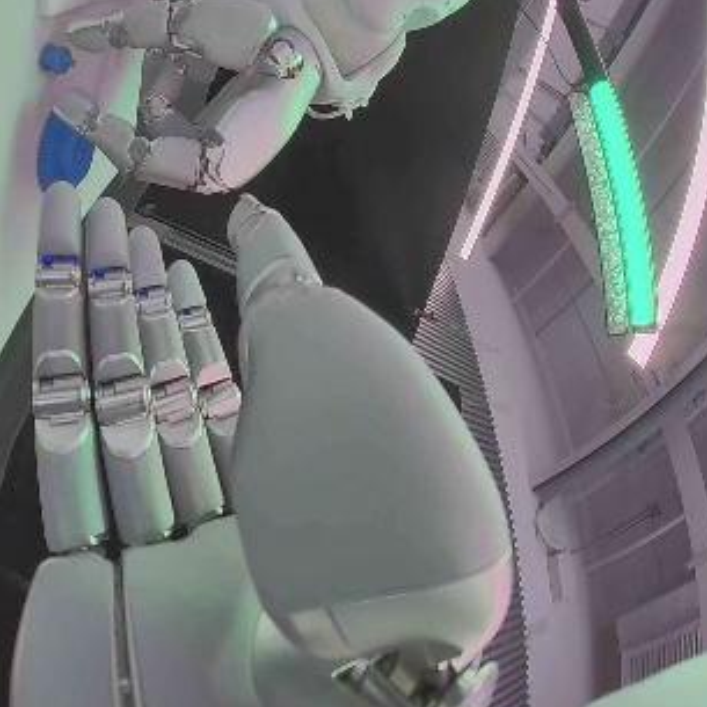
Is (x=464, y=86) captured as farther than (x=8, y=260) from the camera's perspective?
Yes

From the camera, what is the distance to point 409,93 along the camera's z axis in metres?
0.780

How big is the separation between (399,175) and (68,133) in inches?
35.90

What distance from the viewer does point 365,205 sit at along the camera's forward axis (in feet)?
3.087

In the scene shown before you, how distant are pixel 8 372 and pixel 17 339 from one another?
2.3 centimetres

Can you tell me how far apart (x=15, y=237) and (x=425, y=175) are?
1010 millimetres

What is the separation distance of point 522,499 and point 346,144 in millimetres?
1561

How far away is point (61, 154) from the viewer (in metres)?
0.128

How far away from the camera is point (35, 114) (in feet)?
0.324

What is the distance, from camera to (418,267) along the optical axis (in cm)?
111.0

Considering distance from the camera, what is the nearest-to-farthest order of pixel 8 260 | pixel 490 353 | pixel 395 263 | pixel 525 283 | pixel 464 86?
1. pixel 8 260
2. pixel 464 86
3. pixel 395 263
4. pixel 490 353
5. pixel 525 283

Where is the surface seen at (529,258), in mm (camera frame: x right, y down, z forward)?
(1548, -614, 2496)

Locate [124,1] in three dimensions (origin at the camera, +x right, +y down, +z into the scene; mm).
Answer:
(-167, -226, 135)

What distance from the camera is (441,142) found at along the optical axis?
0.881m

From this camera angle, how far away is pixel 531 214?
249.8cm

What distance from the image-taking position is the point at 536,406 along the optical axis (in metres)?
2.006

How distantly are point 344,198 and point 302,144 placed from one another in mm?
185

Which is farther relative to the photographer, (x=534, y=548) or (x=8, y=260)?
(x=534, y=548)

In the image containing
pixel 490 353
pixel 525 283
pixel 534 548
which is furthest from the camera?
pixel 525 283

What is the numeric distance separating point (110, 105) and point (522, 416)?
215.3cm

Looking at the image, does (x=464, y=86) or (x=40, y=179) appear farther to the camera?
(x=464, y=86)

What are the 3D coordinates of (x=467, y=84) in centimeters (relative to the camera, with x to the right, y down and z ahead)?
(37.6, -62.8, 79.2)

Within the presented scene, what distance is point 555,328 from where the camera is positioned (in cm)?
218.3
